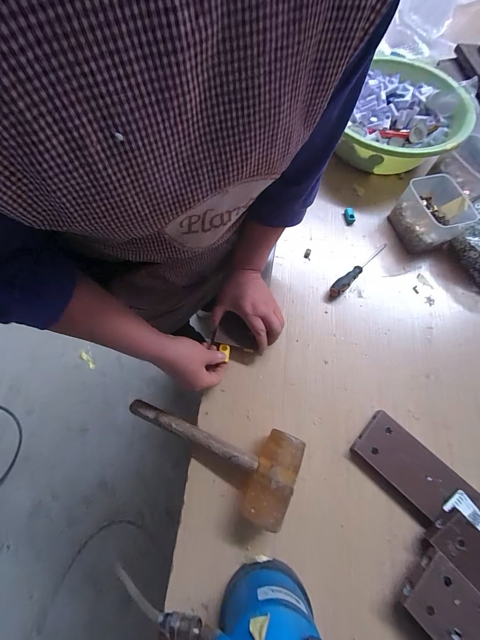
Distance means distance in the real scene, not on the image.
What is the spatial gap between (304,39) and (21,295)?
0.332m

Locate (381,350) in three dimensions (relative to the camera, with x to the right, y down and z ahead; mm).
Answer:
(258, 56, 481)

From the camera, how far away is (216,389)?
1.494ft

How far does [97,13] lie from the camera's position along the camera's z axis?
12.4 centimetres

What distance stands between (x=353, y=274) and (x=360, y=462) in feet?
1.085

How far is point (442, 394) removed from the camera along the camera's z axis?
466 millimetres

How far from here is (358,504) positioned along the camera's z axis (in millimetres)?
395

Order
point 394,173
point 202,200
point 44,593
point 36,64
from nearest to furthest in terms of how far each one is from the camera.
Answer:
point 36,64
point 202,200
point 394,173
point 44,593

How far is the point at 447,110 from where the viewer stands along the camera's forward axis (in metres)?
0.621

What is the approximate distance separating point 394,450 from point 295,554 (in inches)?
8.19

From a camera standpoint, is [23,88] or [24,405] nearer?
[23,88]

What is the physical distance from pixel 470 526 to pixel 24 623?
1.396m

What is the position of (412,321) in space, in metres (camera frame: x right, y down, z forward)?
(0.334, 0.003, 0.514)

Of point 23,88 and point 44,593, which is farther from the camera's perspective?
point 44,593

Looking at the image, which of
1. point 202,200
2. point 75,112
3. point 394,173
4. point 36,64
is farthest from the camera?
point 394,173

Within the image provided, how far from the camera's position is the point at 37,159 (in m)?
0.156

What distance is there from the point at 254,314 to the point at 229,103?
28.0 cm

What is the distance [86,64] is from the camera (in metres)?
0.136

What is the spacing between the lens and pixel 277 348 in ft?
1.582

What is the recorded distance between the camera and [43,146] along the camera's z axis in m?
0.151

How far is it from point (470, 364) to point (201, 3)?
0.621 metres

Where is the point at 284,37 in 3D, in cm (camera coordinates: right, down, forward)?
(2.7, -17.7, 16.5)

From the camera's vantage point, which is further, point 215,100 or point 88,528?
point 88,528
